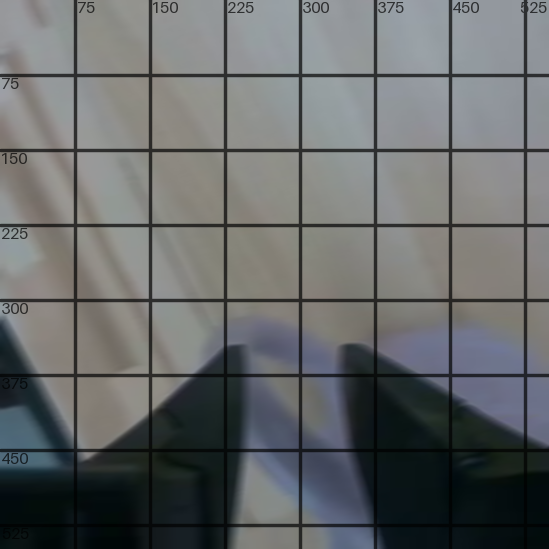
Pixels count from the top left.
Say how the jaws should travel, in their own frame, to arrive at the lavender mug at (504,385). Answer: right: 0.091m, down: 0.052m, forward: 0.070m
